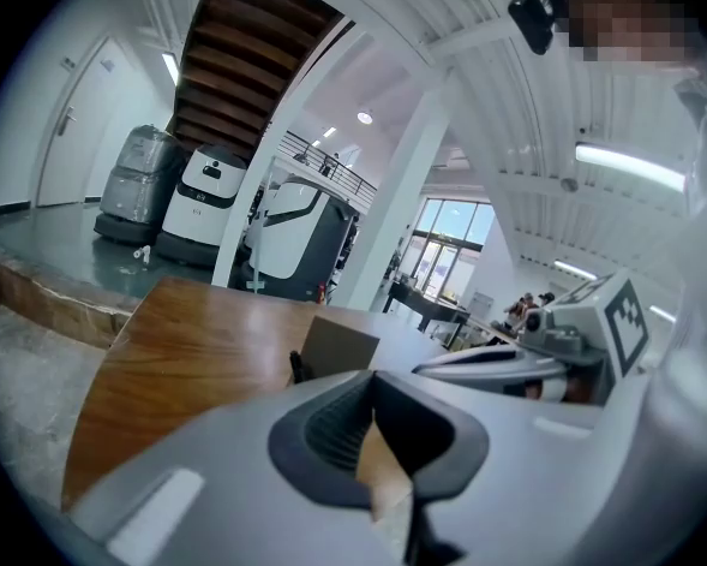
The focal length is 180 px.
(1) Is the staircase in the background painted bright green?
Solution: No, it is dark brown.
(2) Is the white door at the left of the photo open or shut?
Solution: The white door at the left is shut.
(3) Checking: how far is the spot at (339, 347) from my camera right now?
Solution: 0.20 meters
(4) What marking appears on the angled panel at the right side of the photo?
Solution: It bears a black-and-white square marker pattern resembling a fiducial tag.
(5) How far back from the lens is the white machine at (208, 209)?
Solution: 1.25 meters
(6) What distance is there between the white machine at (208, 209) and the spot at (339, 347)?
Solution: 1.75 meters
